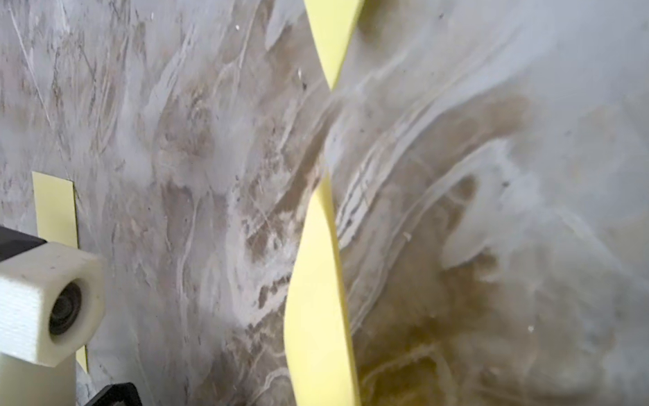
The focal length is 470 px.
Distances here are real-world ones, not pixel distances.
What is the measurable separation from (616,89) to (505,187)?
0.083 ft

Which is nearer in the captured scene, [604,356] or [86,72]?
[604,356]

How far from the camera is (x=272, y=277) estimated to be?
16.7 cm

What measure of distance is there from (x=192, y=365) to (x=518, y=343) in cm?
17.0

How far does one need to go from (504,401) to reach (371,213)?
56 millimetres

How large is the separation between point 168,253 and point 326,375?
0.13 meters

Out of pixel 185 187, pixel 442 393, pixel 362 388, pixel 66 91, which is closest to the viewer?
pixel 442 393

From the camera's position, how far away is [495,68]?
4.10 inches

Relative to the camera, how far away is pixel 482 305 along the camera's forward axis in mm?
106

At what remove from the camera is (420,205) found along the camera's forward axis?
11.9 cm

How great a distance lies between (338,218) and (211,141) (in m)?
0.08

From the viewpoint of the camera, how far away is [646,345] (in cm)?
8.2

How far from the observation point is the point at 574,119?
9.2 cm

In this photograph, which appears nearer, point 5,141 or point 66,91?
point 66,91

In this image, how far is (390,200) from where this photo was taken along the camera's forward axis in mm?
126

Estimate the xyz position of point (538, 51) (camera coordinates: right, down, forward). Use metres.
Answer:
(0.042, -0.027, 0.097)

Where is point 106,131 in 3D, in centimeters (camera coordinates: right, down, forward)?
(-13.2, -3.8, 29.0)

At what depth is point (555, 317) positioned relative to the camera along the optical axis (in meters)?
0.09

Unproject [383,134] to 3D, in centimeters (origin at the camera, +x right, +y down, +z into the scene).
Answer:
(1.6, -1.6, 12.7)

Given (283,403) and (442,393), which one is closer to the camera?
(442,393)

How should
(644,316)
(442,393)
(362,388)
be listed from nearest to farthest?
(644,316), (442,393), (362,388)

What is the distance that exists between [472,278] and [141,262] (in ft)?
0.68

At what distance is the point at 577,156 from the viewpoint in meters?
0.09
